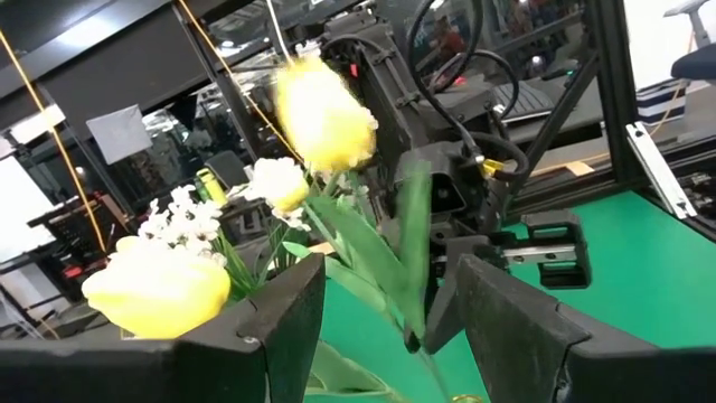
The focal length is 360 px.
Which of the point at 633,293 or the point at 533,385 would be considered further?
the point at 633,293

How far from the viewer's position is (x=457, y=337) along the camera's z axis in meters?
0.456

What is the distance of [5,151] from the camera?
2.923 metres

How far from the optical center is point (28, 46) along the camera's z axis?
2754 millimetres

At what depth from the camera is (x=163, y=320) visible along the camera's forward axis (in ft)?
0.404

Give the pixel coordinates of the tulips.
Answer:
(324, 112)

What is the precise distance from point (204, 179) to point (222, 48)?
138.3cm

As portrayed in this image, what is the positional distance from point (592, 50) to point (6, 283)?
478.1 centimetres

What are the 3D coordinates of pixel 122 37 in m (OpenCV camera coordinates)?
(-1.817, -1.272, 2.722)

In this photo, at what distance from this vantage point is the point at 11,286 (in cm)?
340.4

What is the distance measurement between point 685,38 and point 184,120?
3.482 meters

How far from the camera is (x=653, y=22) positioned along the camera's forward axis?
79.80 inches

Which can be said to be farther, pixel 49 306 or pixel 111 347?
pixel 49 306

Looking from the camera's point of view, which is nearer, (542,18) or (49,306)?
(542,18)

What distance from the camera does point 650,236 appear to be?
0.476m

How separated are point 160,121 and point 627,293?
3.428 m

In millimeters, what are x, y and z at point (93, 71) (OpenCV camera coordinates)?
(-2103, -1049, 2807)

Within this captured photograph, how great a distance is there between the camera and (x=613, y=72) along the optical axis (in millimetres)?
500
